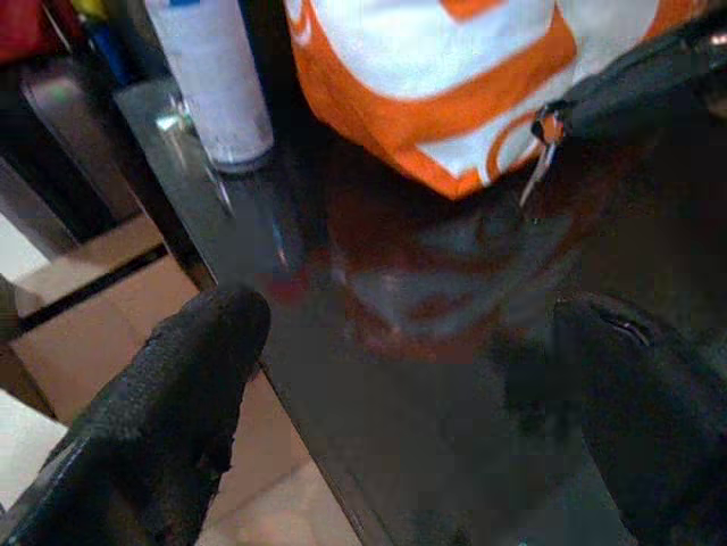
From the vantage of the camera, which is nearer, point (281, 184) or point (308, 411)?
point (308, 411)

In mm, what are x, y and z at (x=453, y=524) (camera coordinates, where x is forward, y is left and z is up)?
(195, -38, -107)

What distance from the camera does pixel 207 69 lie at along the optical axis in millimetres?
302

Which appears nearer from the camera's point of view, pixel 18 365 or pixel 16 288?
pixel 18 365

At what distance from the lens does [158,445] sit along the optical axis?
6.1 cm

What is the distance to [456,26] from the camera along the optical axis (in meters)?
0.234

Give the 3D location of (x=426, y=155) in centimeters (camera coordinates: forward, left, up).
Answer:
(30.3, -4.0, 7.8)

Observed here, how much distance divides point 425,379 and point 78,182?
81.4cm

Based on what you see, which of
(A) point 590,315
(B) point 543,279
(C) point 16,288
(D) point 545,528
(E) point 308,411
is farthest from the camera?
(C) point 16,288

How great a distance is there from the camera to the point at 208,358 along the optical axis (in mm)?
74

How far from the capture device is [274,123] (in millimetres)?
396

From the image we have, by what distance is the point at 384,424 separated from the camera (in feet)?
0.734

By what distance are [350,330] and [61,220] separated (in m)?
0.805

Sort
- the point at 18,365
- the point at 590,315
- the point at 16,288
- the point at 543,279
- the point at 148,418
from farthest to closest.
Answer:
the point at 16,288
the point at 18,365
the point at 543,279
the point at 590,315
the point at 148,418

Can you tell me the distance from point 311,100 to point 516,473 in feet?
0.897

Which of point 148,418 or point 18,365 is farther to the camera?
point 18,365

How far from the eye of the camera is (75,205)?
83.3 cm

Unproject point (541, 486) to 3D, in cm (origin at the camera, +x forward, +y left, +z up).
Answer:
(19.8, -7.6, -9.2)

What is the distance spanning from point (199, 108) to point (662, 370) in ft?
1.092

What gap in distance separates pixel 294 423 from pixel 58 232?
829 mm

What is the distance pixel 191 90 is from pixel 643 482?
0.335 metres

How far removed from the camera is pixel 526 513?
0.192 m

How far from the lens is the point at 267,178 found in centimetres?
36.2
